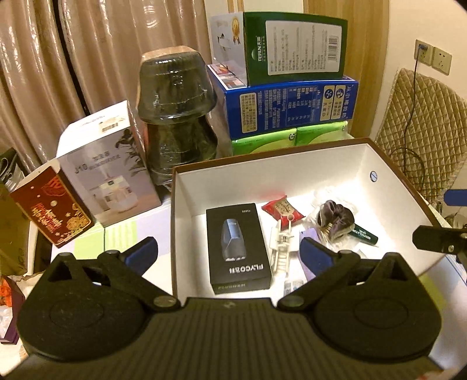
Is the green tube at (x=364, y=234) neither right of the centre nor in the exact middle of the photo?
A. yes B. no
B

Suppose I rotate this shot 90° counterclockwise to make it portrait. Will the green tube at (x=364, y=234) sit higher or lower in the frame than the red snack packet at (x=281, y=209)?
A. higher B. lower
A

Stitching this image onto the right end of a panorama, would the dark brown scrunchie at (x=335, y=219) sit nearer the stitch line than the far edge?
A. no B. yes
A

